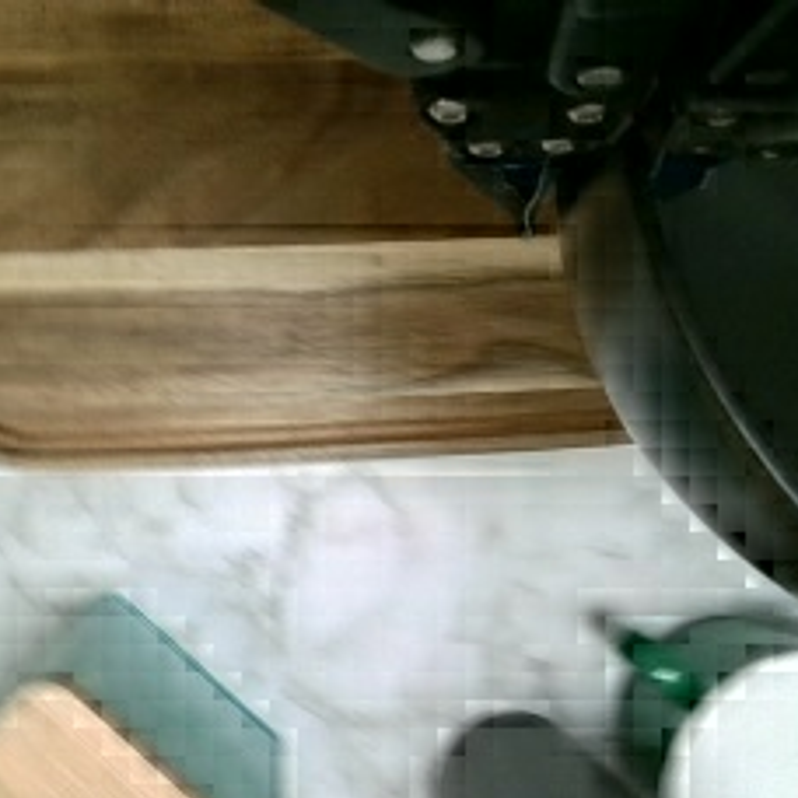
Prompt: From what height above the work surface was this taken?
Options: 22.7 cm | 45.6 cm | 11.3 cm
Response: 45.6 cm

